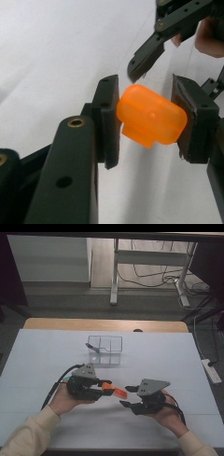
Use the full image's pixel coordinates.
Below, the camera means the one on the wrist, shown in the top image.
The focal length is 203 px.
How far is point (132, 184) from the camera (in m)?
0.19
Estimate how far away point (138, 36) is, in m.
0.34
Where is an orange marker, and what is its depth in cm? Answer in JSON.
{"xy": [151, 121], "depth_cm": 8.5}
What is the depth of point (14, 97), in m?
0.23
